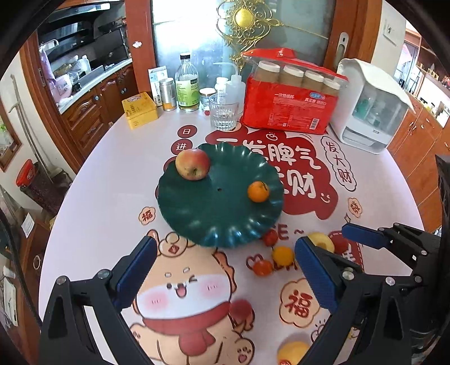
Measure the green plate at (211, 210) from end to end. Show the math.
Actual size ~ 23.5 cm
Endpoints: (159, 190), (283, 199)
Size in the image = sqrt((283 - 159)**2 + (199 - 190)**2) = 124 px
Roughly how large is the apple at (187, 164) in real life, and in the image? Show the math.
Actual size ~ 6.7 cm
Endpoints: (175, 166), (210, 162)
Size in the image = sqrt((210 - 175)**2 + (166 - 162)**2) = 35 px
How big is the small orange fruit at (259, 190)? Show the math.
Actual size ~ 3.9 cm
Endpoints: (250, 199), (266, 184)
Size in the image = sqrt((266 - 250)**2 + (199 - 184)**2) = 22 px
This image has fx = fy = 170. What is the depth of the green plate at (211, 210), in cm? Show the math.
Distance from the camera = focal length * actual size / size in the image = 170 * 23.5 / 124 = 32.2 cm
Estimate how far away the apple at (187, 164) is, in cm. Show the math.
Distance from the camera = focal length * actual size / size in the image = 170 * 6.7 / 35 = 32.5 cm
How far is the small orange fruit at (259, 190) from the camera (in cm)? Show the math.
Distance from the camera = focal length * actual size / size in the image = 170 * 3.9 / 22 = 30.1 cm
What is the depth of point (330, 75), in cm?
33.8
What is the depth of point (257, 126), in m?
0.47
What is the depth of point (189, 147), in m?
0.42
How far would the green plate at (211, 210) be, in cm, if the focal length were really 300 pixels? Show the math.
Distance from the camera = focal length * actual size / size in the image = 300 * 23.5 / 124 = 56.9 cm
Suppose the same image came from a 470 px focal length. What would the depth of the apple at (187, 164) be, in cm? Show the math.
Distance from the camera = focal length * actual size / size in the image = 470 * 6.7 / 35 = 90.0 cm
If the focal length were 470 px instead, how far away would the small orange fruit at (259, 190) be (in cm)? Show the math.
Distance from the camera = focal length * actual size / size in the image = 470 * 3.9 / 22 = 83.3 cm
